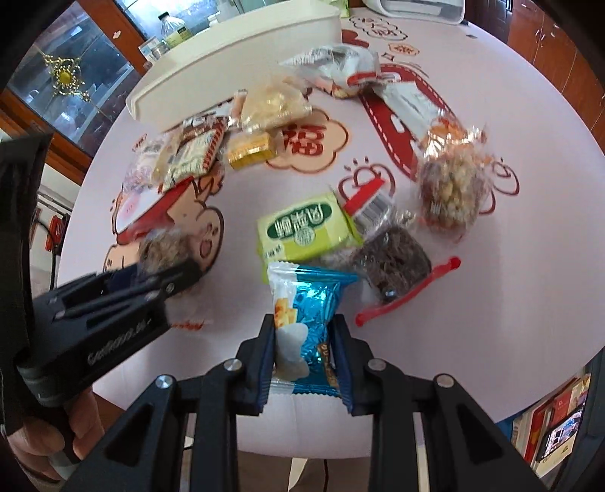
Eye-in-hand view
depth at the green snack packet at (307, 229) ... 14.7 cm
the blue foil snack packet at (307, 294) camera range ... 10.9 cm
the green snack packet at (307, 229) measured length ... 6.1 cm
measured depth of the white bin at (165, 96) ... 20.6 cm
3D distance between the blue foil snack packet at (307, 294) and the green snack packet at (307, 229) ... 5.2 cm
